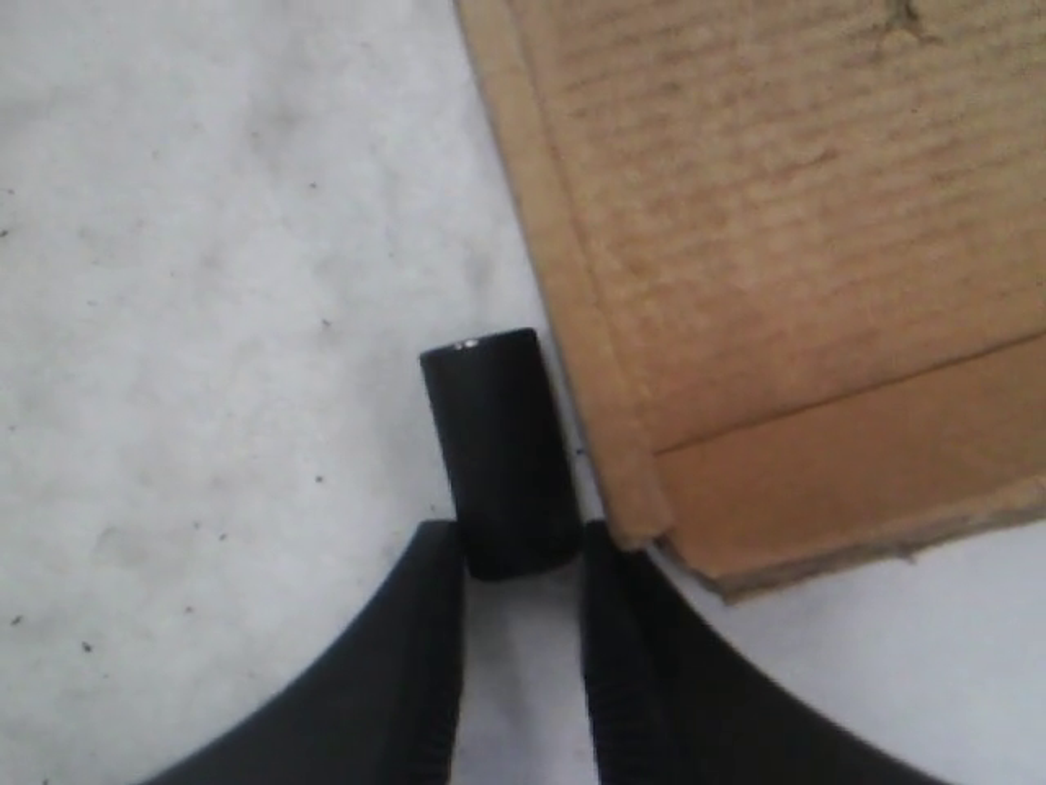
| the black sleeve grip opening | 1.8 cm. |
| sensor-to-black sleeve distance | 11.2 cm. |
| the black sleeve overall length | 3.5 cm. |
